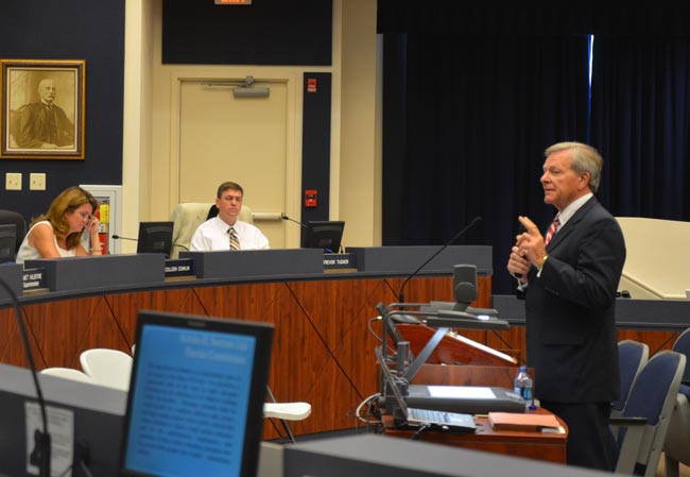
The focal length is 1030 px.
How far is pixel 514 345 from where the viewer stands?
6211mm

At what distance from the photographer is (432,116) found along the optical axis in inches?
410

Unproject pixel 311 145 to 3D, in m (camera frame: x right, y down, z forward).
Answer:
(-0.30, -0.84, 9.33)

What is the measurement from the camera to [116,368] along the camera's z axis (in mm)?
3814

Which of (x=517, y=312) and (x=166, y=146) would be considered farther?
(x=166, y=146)

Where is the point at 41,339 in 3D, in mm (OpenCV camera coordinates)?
(-1313, 437, 4469)

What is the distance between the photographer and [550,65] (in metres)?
10.4

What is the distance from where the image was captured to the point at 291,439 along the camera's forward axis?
16.9 feet

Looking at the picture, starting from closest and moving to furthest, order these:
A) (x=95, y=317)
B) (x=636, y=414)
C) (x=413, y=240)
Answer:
(x=636, y=414) < (x=95, y=317) < (x=413, y=240)

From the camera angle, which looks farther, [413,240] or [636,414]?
[413,240]

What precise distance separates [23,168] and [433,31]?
408cm

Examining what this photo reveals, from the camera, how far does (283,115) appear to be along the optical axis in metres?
9.39

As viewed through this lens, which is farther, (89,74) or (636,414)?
(89,74)

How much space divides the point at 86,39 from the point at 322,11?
2138mm

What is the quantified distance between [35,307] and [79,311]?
1.17ft

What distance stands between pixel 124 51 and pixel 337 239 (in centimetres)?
293

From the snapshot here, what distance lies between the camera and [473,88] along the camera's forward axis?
34.1 feet

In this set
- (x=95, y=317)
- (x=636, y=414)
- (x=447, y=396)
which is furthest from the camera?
(x=95, y=317)

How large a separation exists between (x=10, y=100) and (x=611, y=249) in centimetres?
629

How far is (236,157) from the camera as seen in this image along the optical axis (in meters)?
9.44

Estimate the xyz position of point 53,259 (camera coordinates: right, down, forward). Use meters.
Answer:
(-1.35, 0.10, 4.79)

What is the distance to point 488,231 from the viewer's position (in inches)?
415

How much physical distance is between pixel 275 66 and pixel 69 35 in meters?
1.84
